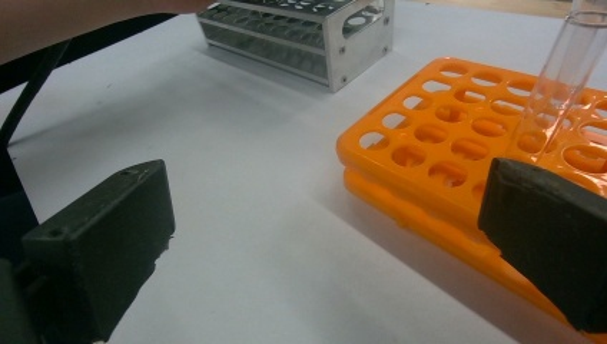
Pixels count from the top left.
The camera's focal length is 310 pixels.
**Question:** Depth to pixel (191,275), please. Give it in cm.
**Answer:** 19.5 centimetres

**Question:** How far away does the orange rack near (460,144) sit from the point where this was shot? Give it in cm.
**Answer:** 16.8 centimetres

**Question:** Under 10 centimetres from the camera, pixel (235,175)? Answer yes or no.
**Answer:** no

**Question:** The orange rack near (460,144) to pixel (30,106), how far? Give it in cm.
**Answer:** 51.2 centimetres

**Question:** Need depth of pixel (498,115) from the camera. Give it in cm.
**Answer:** 17.6 centimetres

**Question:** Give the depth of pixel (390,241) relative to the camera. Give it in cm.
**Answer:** 18.8 centimetres

